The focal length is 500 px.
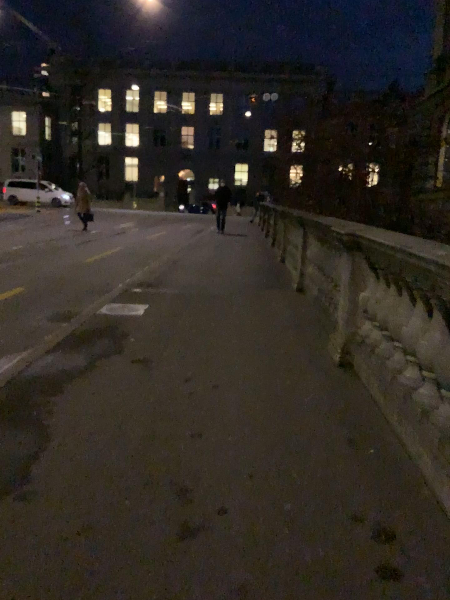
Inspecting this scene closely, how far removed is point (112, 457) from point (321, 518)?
42.3 inches

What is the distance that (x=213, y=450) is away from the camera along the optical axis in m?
2.62

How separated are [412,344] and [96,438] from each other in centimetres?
180

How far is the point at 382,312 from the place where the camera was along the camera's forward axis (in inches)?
136

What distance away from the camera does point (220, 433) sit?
9.20 ft

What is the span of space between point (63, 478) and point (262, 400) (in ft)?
4.46

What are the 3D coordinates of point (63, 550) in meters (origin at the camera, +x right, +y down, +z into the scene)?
(-0.60, 0.96, 1.87)

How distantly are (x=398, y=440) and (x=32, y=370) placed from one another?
104 inches

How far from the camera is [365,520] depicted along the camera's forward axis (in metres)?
2.06

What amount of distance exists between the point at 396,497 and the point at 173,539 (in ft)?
3.27

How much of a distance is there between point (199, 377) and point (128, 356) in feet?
2.44

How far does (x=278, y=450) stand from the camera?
2625 millimetres

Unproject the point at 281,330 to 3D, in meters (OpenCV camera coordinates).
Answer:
(0.56, 0.36, 4.95)

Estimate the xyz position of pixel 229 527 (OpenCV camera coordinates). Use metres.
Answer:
(0.02, 0.94, 2.01)

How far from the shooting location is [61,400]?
10.6 feet

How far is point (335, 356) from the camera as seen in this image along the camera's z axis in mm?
3980

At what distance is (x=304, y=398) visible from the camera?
3.28 m

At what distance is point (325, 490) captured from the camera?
2.27m
